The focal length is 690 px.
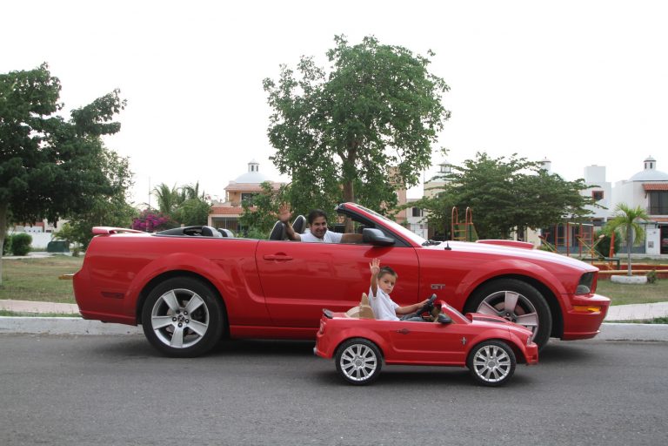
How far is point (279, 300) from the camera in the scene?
662cm

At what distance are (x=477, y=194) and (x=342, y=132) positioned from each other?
10.0m

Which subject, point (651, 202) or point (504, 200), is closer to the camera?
point (504, 200)

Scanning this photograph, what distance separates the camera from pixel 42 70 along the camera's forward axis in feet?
51.2

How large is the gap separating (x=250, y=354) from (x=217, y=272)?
991 mm

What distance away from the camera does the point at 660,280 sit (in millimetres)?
21562

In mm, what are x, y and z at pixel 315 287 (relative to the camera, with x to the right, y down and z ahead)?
(-180, 623, 6594)

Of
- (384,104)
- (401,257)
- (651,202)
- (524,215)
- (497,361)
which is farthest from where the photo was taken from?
(651,202)

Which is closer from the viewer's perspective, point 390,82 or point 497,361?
point 497,361

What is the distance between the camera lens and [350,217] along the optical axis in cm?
688

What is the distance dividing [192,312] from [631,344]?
4.99m

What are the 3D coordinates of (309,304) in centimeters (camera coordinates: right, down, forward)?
(-24, 78, 656)

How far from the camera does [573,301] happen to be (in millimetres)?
6473

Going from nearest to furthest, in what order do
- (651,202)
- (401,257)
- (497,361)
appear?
(497,361) < (401,257) < (651,202)

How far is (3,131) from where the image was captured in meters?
14.7

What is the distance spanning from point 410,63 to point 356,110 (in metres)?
3.33

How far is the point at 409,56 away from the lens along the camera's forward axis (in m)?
25.0

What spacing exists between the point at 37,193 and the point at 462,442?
13.6 metres

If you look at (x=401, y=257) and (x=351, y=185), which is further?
(x=351, y=185)

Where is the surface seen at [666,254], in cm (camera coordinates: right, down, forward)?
(2577, 246, 5316)

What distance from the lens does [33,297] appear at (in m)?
13.7

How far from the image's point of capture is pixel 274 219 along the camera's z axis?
28531 mm

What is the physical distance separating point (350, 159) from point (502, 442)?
69.2ft
